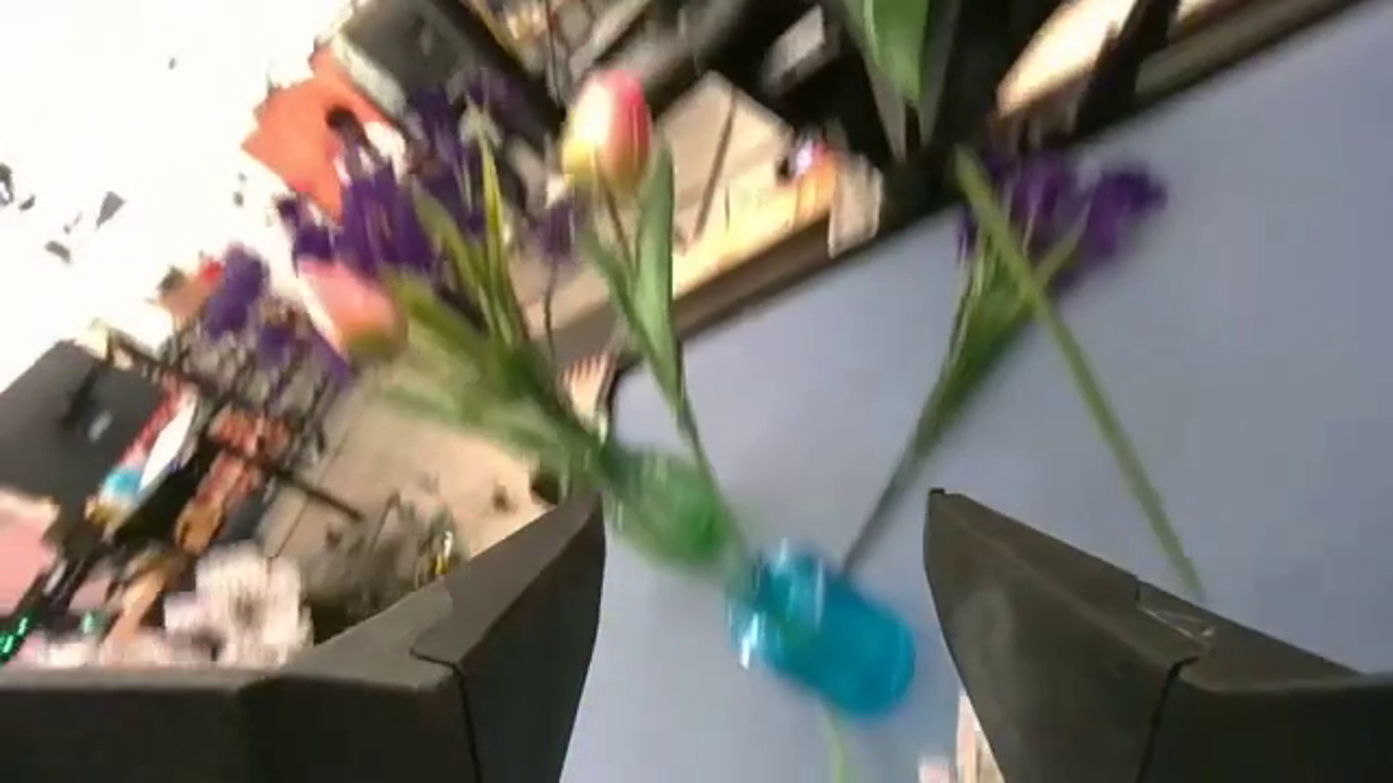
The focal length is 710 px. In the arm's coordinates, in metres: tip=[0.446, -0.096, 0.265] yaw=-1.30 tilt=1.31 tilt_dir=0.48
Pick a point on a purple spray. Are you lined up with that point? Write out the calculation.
Purple spray: pixel (1045, 207)
Going straight down, the gripper lands: below the image
Offset right in the image: about 0.097 m
Offset up in the image: about 0.343 m
Image right, in the arm's axes = (cos(yaw), sin(yaw)) = (cos(-1.30), sin(-1.30)) = (0.267, -0.964)
Image up, in the arm's axes = (-sin(yaw), cos(yaw)) = (0.964, 0.267)
Move = offset right * image right + offset up * image up = 0.097 * (0.267, -0.964) + 0.343 * (0.964, 0.267) = (0.357, -0.002) m
New position = tip + move = (0.446, -0.096) + (0.357, -0.002) = (0.803, -0.098) m
Length of the move = sqrt(0.357^2 + (-0.002)^2) = 0.357 m
Lined up (within 0.02 m)? 0.357 >= 0.02, so no
